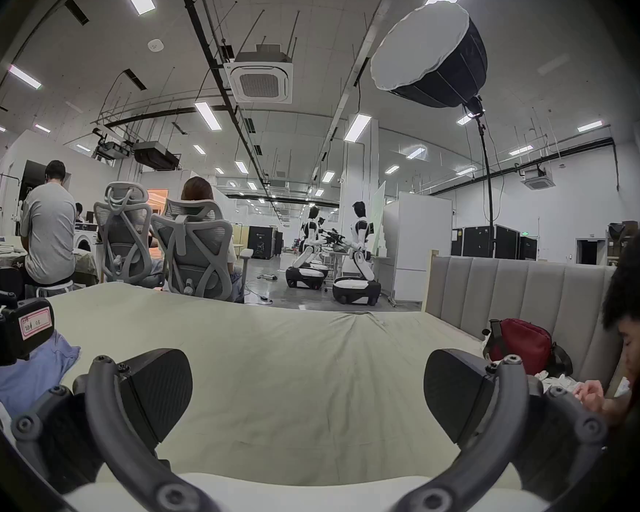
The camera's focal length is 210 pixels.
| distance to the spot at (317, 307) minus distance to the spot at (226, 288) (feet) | 5.0 |
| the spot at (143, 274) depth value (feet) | 3.8 |
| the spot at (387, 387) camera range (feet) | 1.5 |
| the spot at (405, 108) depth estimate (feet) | 15.3 |
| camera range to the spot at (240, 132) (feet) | 15.3 |
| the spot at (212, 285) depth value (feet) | 3.8 |
